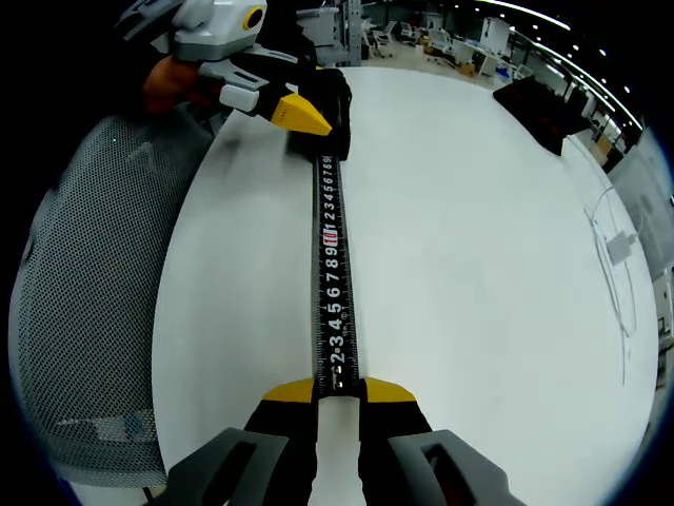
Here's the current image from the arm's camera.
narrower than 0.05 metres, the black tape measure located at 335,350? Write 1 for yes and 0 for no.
1

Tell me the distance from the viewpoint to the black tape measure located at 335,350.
About 0.112 metres

